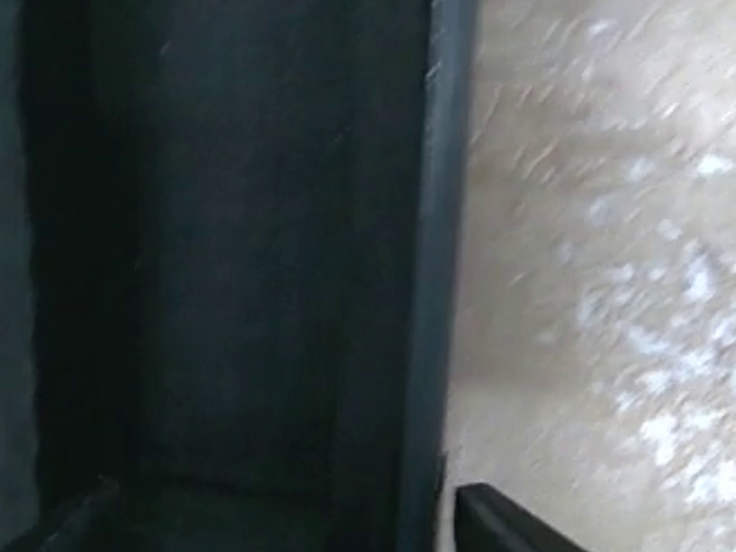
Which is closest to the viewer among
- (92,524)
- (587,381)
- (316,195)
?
(92,524)

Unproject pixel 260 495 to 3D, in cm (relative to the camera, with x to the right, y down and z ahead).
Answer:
(-1.8, 3.6, 15.8)

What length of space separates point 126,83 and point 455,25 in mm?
53

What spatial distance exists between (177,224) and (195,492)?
0.045 m

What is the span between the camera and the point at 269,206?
0.475ft

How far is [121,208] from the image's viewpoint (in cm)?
14.6

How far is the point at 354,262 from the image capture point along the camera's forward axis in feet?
0.415

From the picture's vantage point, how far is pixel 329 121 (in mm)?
141

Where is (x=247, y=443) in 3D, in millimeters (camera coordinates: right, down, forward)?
(-20, 27, 156)

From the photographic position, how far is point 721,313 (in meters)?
0.174

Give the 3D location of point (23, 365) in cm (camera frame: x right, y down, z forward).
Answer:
(-4.7, 1.2, 13.0)

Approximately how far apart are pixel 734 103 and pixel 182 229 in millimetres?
94

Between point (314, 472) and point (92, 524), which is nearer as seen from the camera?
point (92, 524)

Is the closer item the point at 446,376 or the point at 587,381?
the point at 446,376

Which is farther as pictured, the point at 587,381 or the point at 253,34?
the point at 587,381

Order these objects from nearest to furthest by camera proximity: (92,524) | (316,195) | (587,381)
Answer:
(92,524) < (316,195) < (587,381)

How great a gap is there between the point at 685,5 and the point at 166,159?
0.088 metres

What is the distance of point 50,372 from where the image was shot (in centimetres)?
13.4

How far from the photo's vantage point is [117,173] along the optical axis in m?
0.144

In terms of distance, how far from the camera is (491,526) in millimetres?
121

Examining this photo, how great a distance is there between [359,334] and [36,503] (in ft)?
0.175

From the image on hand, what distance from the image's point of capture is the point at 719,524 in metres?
0.184
